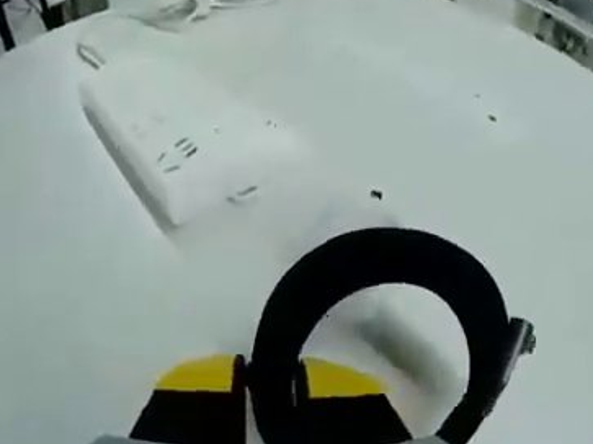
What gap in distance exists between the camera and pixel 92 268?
17.0 centimetres

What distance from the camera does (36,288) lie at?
6.20 inches

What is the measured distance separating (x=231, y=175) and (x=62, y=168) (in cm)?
14.9

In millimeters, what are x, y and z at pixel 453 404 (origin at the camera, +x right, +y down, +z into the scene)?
(74, 85, 133)

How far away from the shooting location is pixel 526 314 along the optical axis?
0.162 metres

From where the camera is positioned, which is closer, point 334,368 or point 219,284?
point 334,368

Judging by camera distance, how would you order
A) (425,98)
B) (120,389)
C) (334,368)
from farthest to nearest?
(425,98) → (120,389) → (334,368)

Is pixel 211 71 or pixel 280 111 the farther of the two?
pixel 211 71

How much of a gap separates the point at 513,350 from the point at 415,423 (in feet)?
0.198

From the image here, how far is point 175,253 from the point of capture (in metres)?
0.181

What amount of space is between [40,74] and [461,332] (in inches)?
21.46

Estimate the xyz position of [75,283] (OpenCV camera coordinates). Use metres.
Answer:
(-0.122, 0.036, 0.163)

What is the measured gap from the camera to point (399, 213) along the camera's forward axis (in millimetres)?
206

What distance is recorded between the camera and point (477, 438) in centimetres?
12.1

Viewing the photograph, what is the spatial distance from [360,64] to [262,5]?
0.907 ft

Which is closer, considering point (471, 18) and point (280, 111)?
point (280, 111)

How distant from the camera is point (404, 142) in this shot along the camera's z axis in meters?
0.253

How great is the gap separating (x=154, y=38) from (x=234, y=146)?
0.333 metres

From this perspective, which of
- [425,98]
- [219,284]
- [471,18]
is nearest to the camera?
[219,284]

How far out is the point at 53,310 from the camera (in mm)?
150

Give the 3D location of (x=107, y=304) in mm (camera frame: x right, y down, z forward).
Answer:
(-98, 44, 157)

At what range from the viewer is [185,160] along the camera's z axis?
18.2 cm

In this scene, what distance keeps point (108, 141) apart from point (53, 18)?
194.9 cm
